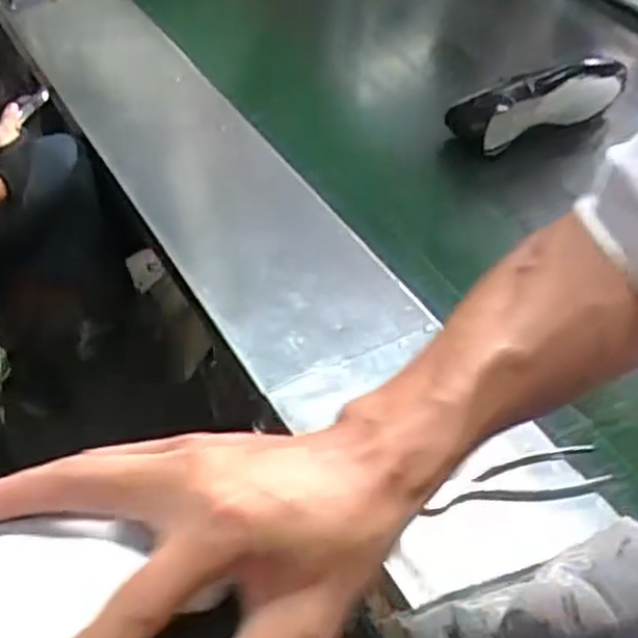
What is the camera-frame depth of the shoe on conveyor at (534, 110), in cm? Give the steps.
Opposite edges: (450, 135), (627, 71)
Actual size across the view ≈ 27.7 cm
Size in the image = sqrt((627 - 450)^2 + (135 - 71)^2) = 188 px
Focal length ≈ 790 px
Distance from the camera = focal length * actual size / size in the image = 790 * 27.7 / 188 = 116.4 cm
